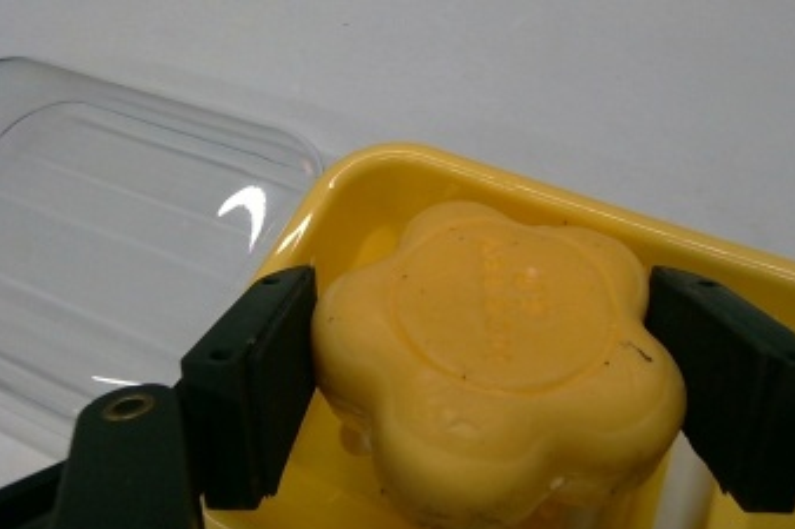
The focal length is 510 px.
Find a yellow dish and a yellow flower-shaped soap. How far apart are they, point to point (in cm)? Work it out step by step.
Yellow dish: at (789, 292), depth ≈ 10.1 cm
Yellow flower-shaped soap: at (497, 353), depth ≈ 8.5 cm
Gap in the image plane ≈ 6.1 cm
Depth gap = 10.1 - 8.5 = 1.6 cm
Total distance = √(gap in the image plane² + depth gap²) = √(6.1² + 1.6²) = 6.3 cm
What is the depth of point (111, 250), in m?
0.155
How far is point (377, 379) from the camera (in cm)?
7.5
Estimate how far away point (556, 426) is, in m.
0.080
